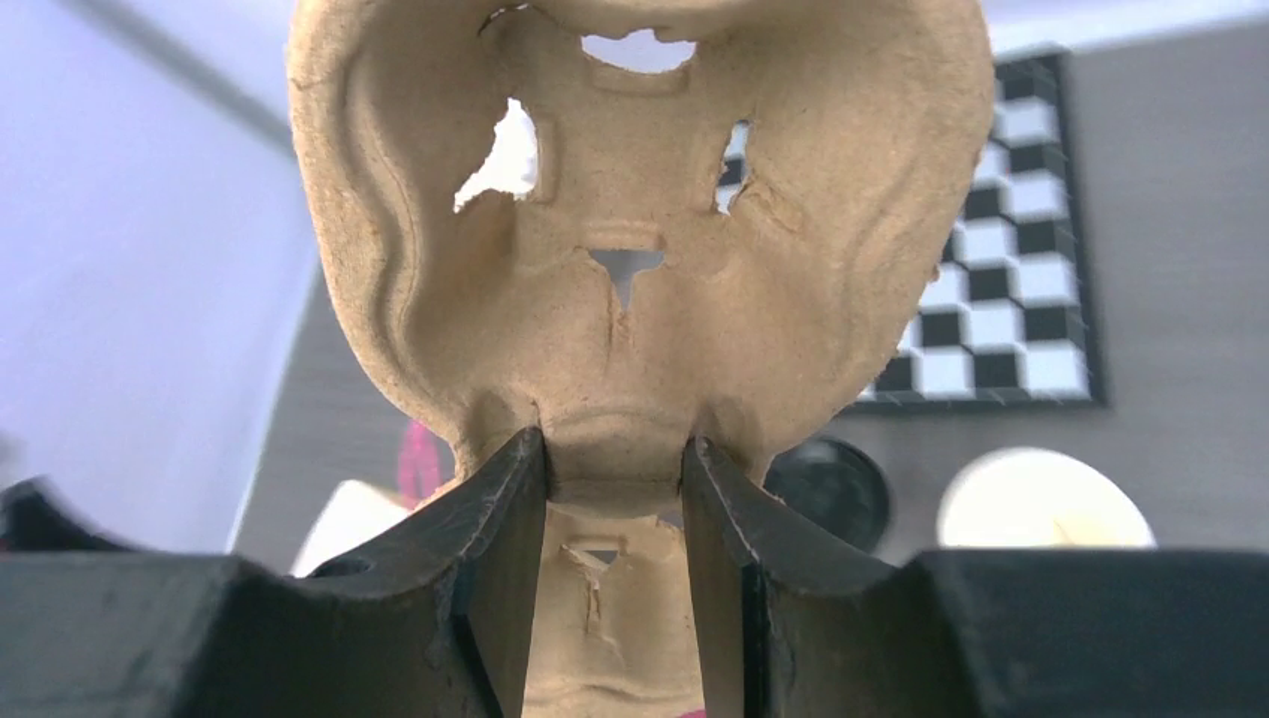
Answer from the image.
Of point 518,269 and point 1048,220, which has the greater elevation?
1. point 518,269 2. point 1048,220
1. point 518,269
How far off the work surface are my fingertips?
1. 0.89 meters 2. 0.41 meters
2. 0.41 meters
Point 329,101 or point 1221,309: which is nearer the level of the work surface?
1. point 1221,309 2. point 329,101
1. point 1221,309
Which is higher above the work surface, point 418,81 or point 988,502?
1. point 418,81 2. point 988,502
1. point 418,81
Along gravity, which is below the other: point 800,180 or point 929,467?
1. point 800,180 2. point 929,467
2. point 929,467
